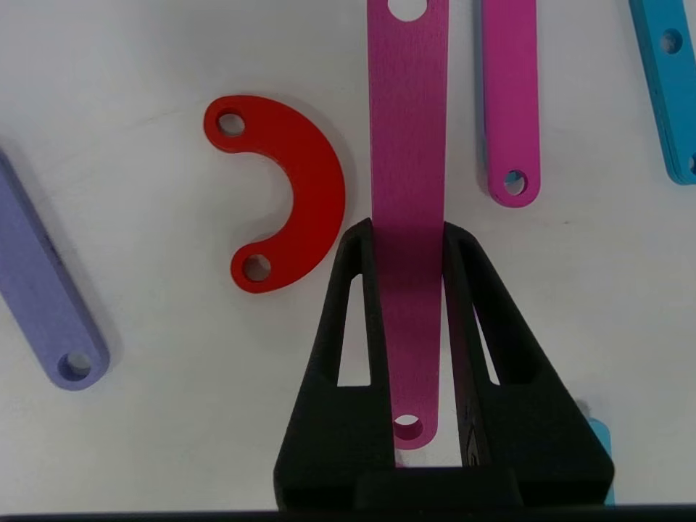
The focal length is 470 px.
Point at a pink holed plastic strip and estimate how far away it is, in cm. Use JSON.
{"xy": [407, 44], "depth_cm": 10.6}
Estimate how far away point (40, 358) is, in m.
0.153
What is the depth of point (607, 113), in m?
0.189
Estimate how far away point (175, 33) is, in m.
0.161
